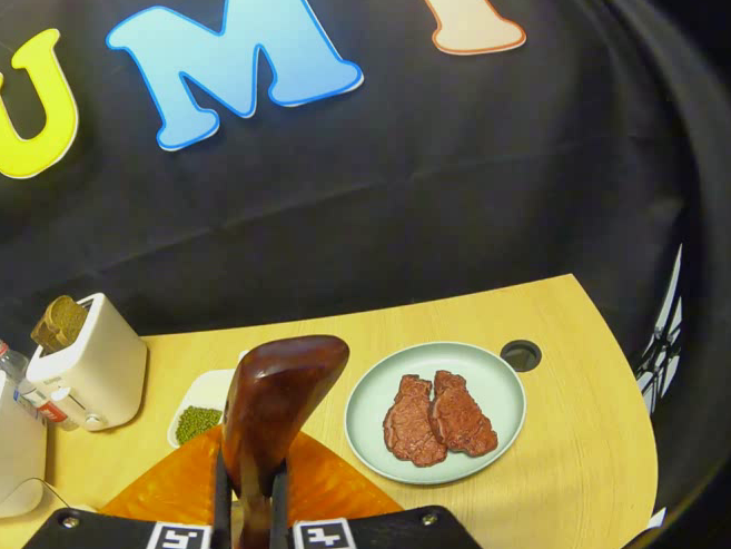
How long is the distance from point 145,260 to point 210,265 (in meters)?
0.13

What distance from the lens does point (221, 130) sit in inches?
18.53

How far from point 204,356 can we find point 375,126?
48.3 cm

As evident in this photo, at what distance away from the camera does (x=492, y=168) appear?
51.8cm

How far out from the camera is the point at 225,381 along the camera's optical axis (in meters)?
0.45

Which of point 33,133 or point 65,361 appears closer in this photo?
point 65,361

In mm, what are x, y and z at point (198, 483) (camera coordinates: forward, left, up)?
(81, 43, -72)

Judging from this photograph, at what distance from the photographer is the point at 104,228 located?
0.53 m

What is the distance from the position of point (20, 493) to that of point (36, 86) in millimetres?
775

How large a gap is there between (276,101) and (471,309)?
1.418ft

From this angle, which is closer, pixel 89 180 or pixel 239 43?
pixel 239 43

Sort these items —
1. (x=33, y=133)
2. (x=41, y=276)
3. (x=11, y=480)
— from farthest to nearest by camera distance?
(x=41, y=276) > (x=33, y=133) > (x=11, y=480)

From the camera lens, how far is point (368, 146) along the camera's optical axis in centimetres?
49.7

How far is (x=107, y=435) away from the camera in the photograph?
382 millimetres

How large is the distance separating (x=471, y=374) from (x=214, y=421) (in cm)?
32.3

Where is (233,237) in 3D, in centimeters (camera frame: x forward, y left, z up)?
(56.4, 21.8, 7.1)

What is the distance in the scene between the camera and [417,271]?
60.7cm

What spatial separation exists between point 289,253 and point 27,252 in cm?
59.9

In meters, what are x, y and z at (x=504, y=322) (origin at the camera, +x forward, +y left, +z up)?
(0.457, -0.194, -0.070)

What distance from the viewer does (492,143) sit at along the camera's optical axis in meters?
0.50

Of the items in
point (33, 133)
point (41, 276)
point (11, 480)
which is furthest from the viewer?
point (41, 276)

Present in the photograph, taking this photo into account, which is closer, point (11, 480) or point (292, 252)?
point (11, 480)

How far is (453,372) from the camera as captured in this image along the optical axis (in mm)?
399
